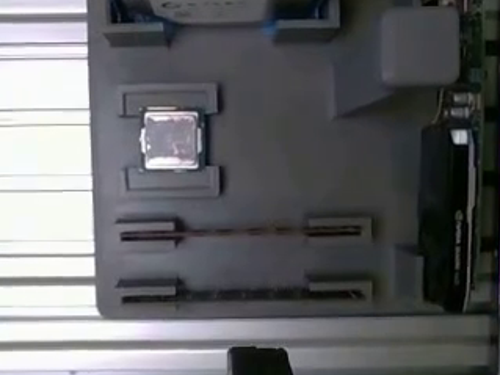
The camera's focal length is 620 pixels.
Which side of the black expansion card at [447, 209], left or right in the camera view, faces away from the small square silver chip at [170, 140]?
right
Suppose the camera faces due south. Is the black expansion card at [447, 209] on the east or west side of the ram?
west
